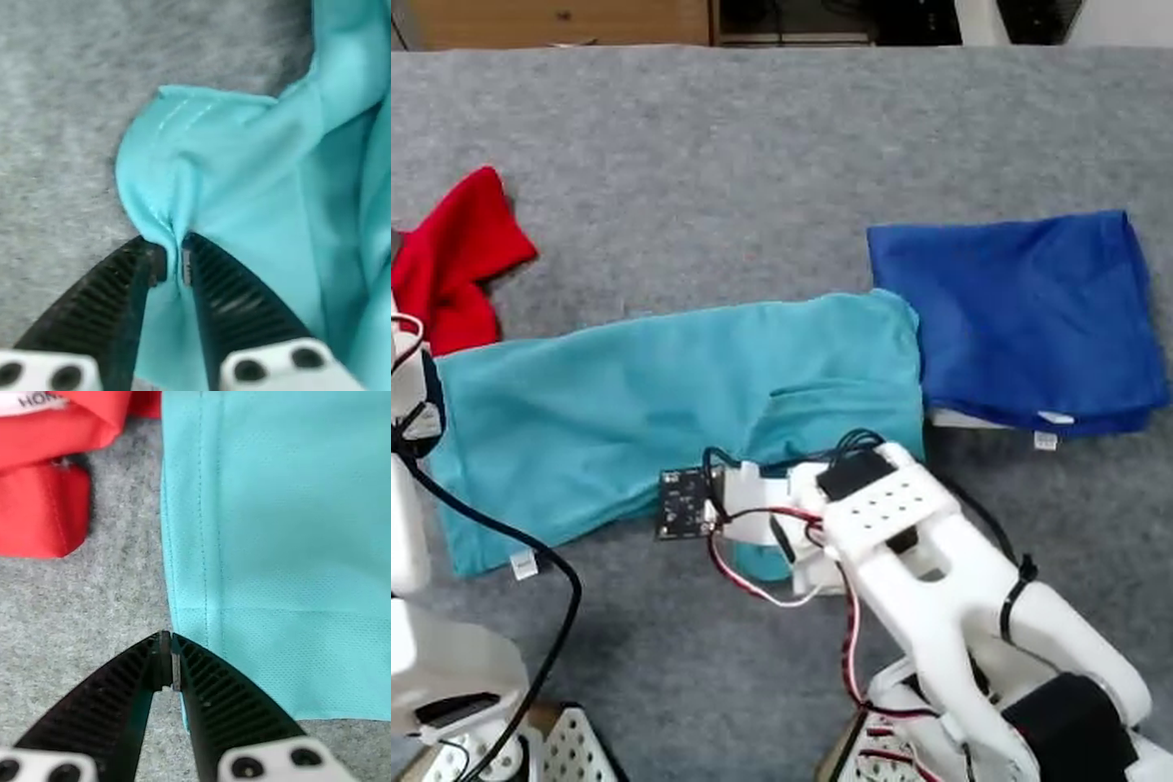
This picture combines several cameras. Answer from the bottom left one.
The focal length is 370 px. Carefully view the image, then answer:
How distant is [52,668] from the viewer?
0.18 m

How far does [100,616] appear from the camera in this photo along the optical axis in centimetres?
16.8

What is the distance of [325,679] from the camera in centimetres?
17.6

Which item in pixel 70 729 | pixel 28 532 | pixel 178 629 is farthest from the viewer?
pixel 178 629

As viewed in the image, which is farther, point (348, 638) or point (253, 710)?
point (348, 638)

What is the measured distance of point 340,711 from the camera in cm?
18.5

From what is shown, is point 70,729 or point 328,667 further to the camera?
point 328,667

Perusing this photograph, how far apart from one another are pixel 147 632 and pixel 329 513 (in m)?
0.09

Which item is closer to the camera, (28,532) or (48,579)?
(28,532)

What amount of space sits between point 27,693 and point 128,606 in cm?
7.5

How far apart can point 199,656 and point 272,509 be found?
0.06 metres

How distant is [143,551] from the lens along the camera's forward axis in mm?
155

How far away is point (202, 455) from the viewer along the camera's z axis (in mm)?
128

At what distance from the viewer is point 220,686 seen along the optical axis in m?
0.10

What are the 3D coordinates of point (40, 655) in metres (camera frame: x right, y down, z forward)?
(-0.075, 0.034, 0.178)

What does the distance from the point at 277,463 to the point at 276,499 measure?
1.2 cm

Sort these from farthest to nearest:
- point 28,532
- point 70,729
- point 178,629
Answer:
point 178,629 > point 28,532 > point 70,729

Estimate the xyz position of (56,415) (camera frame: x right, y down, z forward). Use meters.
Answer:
(-0.043, -0.053, 0.113)

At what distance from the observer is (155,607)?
16.7 centimetres

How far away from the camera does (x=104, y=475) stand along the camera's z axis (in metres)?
0.14

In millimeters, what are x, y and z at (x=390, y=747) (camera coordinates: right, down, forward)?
(109, 90, 212)

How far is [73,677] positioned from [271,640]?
0.325 ft

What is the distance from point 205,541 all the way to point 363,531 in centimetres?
6.2
